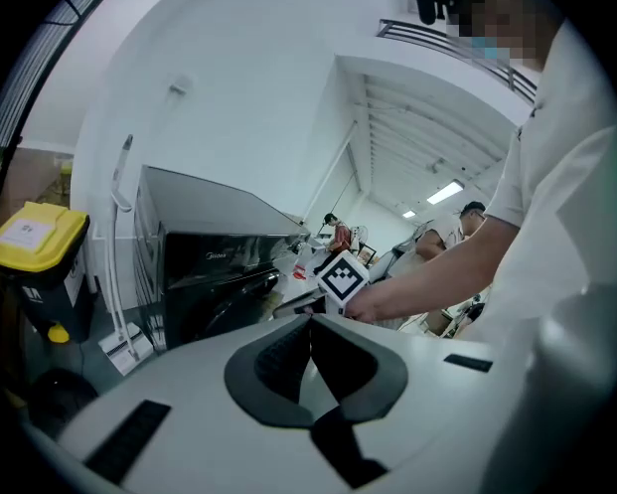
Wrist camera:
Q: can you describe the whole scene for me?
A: it's a wide fisheye view of a bright room with white walls and ceiling lights, with dark gripper jaws at the bottom. a black washing machine sits left of center, with a bin with a yellow lid further left. a person in a white top reaches in from the right near a black and white square marker, and a few other people are in the background.
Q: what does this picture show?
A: a gripper's view of a white-walled room with a black washing machine, a yellow-lidded bin and several people, one of them reaching in from the right.
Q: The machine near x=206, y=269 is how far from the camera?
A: The machine near x=206, y=269 lies at roughly 0.28 metres from the camera.
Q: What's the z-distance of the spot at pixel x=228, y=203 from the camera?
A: From where the picture was taken, the spot at pixel x=228, y=203 is about 0.45 metres away.
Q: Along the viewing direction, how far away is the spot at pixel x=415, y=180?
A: In camera coordinates, the spot at pixel x=415, y=180 has a depth of 2.71 metres.
